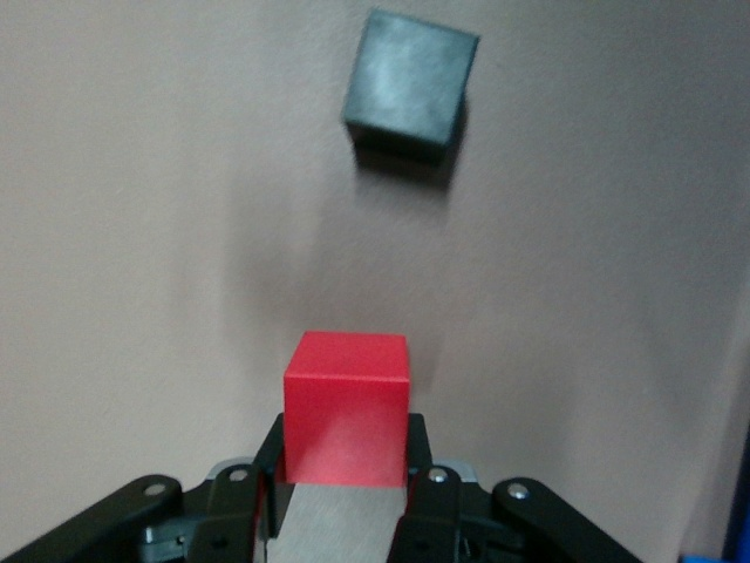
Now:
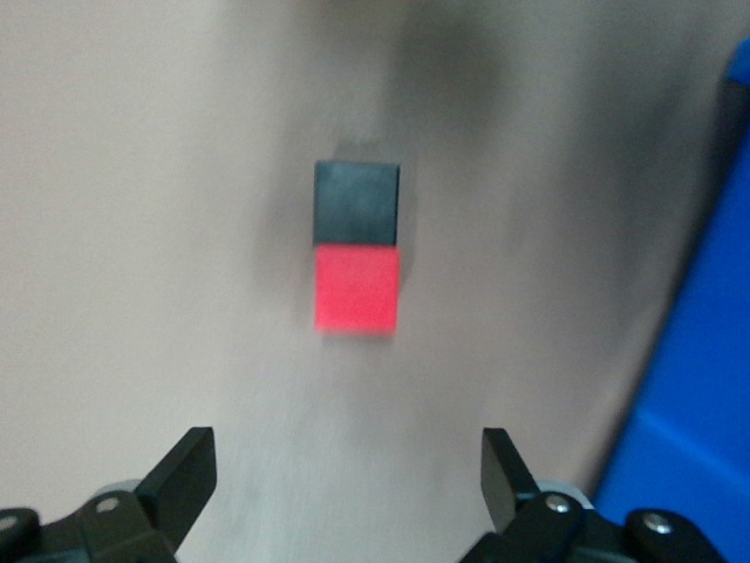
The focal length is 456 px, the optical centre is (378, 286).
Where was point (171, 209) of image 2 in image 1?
[146, 177]
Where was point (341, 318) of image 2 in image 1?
moved
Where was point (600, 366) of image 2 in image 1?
[717, 275]
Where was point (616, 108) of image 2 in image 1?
out of view
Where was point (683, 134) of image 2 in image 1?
out of view
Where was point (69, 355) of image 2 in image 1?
[58, 376]
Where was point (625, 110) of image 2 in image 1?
out of view
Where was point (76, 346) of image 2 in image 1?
[64, 363]
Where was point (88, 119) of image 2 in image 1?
[33, 89]
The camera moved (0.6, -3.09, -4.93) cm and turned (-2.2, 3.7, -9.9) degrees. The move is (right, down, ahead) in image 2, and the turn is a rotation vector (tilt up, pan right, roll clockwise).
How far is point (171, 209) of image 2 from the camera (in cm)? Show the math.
Match in image 1: (146, 177)
Lens distortion: small
With the camera's turn undone = (146, 177) rotated by (2.2, -3.7, 9.9) degrees = (130, 111)
Parallax in y = 111 - 209 = -98 px
Pixels from centre = 111 - 286 = -175 px
Depth = (focal length * move down - pixels from centre * move ahead) / parallax = (456 * (-3.09) - (-175) * (-4.93)) / (-98) = (-1409.04 - 862.75) / (-98) = -2271.79 / (-98) = 23.2 cm
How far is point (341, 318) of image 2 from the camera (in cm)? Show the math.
Match in image 1: it moved, so can't triangulate
Estimated depth ≈ 20.3 cm
